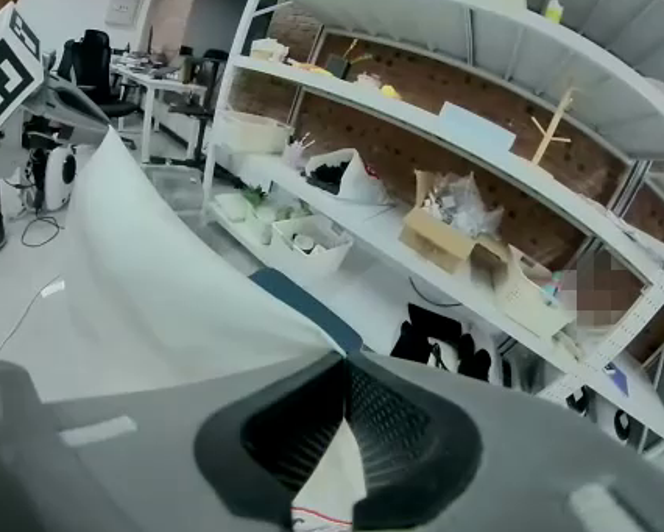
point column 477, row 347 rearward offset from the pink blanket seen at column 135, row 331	not found
